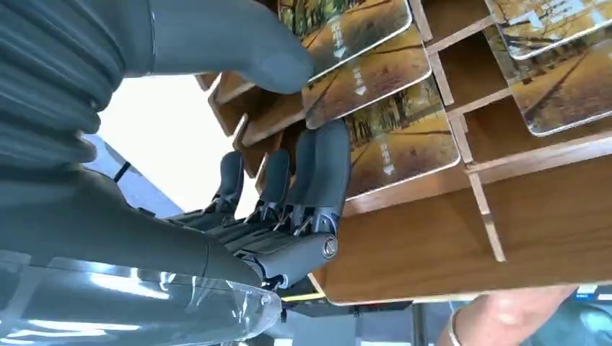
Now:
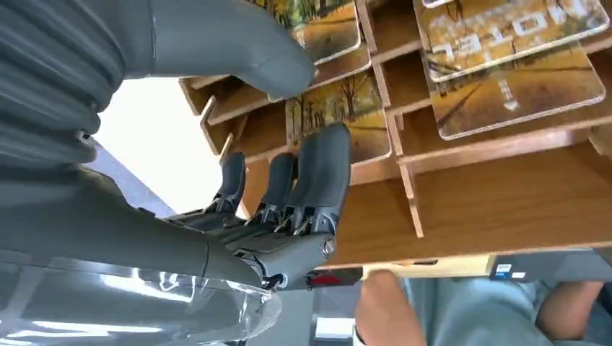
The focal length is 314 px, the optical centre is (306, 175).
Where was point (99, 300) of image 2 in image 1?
on the gripper
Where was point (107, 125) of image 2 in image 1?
[139, 147]
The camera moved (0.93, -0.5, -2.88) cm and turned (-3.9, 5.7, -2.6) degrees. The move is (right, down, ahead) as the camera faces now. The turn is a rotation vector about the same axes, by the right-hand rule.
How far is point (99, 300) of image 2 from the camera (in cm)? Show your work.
Match in image 1: it moves with the camera, so can't triangulate
Depth ≈ 6.7 cm
